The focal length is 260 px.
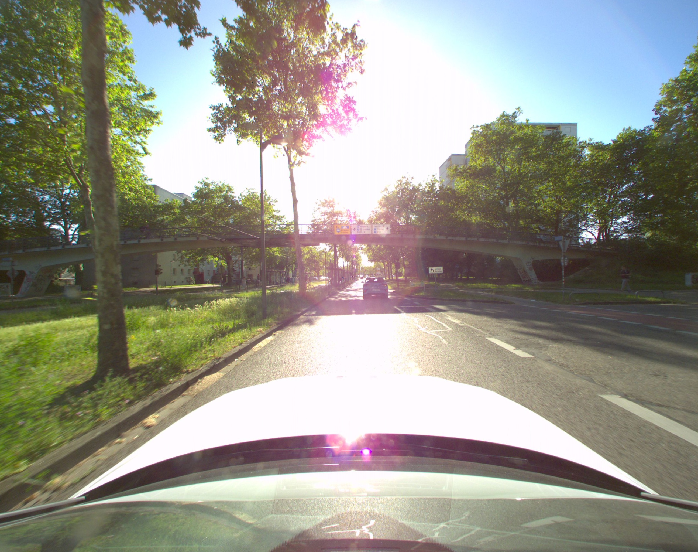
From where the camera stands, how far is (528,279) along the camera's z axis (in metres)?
28.8

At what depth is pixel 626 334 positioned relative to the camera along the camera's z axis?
19.6 ft

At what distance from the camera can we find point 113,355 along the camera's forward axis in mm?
3625

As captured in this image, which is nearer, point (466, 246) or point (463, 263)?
point (466, 246)

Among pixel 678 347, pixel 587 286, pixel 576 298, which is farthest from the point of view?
pixel 587 286

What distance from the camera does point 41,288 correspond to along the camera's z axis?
27.2 meters

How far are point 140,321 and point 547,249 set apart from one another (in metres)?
34.6

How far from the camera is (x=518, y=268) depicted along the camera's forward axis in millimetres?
29422

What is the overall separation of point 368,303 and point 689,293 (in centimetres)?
1949

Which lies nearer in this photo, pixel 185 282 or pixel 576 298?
pixel 576 298

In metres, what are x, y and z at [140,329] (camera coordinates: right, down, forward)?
(-5.18, 1.32, 6.62)

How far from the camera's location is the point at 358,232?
25.8 metres

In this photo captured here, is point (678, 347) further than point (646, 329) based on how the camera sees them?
No

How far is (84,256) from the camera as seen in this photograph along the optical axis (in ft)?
86.3

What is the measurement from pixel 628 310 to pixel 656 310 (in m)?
0.92

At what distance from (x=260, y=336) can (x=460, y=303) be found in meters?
10.2

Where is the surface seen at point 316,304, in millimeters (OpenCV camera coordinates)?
(-1713, 1487, 13898)

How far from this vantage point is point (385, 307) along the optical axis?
474 inches

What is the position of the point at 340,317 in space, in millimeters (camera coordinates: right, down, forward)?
(-300, 1501, 9639)

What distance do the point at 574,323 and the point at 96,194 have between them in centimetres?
1071

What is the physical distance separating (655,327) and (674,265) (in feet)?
90.7

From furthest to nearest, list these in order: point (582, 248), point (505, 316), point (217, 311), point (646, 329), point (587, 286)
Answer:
point (582, 248) → point (587, 286) → point (217, 311) → point (505, 316) → point (646, 329)

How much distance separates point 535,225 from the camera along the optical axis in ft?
145
